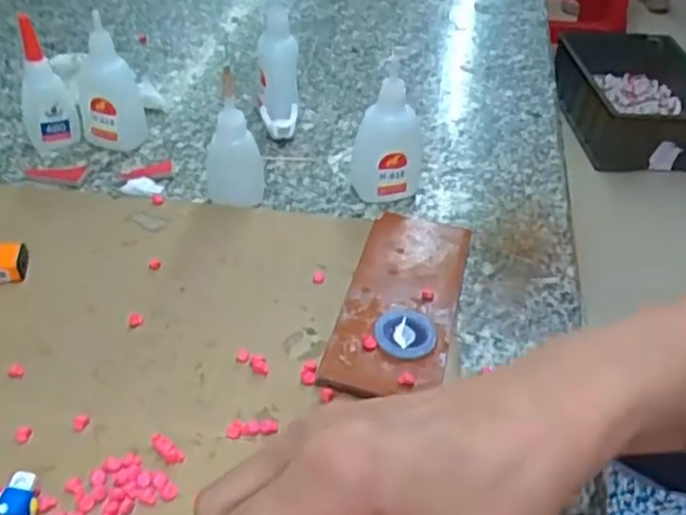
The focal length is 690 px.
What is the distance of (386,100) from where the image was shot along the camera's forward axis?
40.4cm

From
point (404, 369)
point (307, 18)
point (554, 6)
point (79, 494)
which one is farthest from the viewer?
point (554, 6)

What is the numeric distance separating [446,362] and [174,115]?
0.999 ft

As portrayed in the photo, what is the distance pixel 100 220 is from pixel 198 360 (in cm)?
13.5

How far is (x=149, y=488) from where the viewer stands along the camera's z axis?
0.282m

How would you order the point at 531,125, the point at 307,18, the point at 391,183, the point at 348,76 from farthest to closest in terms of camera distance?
the point at 307,18 > the point at 348,76 > the point at 531,125 > the point at 391,183

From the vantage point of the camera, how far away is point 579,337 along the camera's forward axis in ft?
0.833

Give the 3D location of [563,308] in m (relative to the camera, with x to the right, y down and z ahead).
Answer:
(0.121, 0.028, 0.378)

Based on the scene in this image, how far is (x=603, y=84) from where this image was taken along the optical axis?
6.858ft

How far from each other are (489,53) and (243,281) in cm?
36.5

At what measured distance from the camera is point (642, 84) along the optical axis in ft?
6.747

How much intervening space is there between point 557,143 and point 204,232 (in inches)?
10.70

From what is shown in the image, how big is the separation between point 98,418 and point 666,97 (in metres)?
2.026

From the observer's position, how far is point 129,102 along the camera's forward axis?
46.9cm

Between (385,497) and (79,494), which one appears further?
(79,494)

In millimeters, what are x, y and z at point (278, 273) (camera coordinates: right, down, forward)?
(-36, 9, 386)

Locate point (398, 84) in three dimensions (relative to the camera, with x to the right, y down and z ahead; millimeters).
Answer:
(32, -101, 402)

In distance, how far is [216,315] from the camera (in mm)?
357

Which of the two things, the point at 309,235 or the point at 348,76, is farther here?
the point at 348,76

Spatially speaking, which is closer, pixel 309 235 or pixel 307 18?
pixel 309 235

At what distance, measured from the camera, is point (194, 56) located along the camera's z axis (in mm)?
601

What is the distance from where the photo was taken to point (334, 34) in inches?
25.16

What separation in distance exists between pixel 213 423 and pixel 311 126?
0.272 meters
